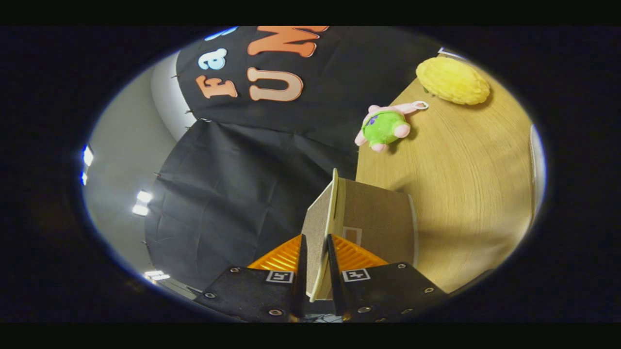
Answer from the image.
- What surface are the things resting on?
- They are on a light wood-grain table.
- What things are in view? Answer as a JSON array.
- ["plush toy", "yellow oval object", "box", "table", "gripper fingers", "wall letters", "black backdrop", "ceiling lights"]
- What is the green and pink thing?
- It looks like a small plush toy.
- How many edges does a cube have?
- 12 edges
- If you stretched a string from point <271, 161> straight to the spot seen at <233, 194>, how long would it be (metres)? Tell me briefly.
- Looks like 0.320m.
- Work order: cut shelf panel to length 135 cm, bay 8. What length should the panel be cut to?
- The panel should be cut to 135 cm.
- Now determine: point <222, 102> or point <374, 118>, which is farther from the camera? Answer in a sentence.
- The more distant is point <222, 102>.
